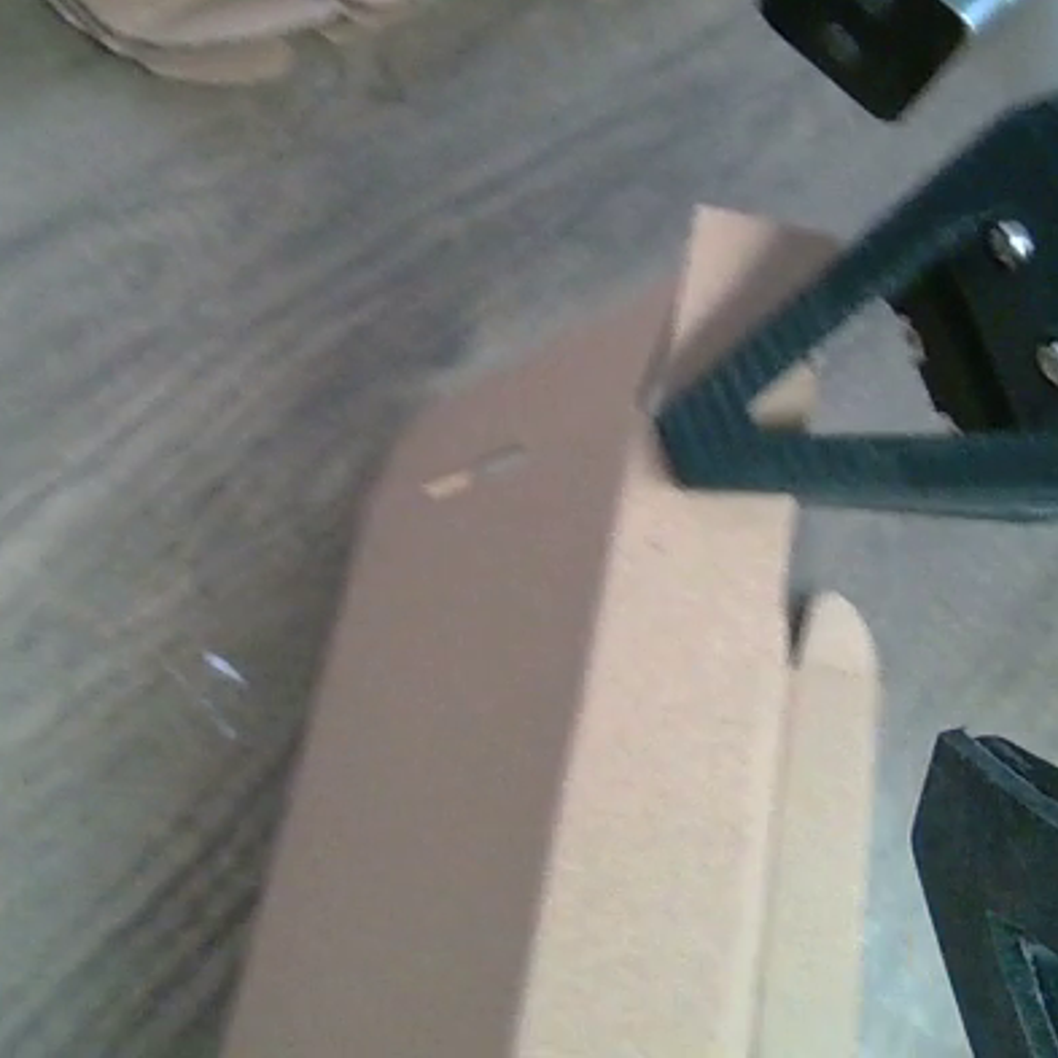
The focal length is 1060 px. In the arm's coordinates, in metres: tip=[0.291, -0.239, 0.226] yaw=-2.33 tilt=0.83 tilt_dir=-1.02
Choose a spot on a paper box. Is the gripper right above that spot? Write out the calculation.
Paper box: pixel (574, 835)
Going straight down, the gripper lands at: (240, 812)
Offset right in the image ≈ 0.035 m
Offset up in the image ≈ -0.004 m
Image right, in the arm's axes = (cos(yaw), sin(yaw)) = (cos(-2.33), sin(-2.33)) = (-0.688, -0.725)
Image up, in the arm's axes = (-sin(yaw), cos(yaw)) = (0.725, -0.688)
Move = offset right × image right + offset up × image up = 0.035 × (-0.688, -0.725) + (-0.004) × (0.725, -0.688) = (-0.027, -0.023) m
Target = tip + move = (0.291, -0.239) + (-0.027, -0.023) = (0.264, -0.262) m
Length of the move = √((-0.027)² + (-0.023)²) = 0.035 m
Lined up (within 0.02 m)? 0.035 ≥ 0.02, so no
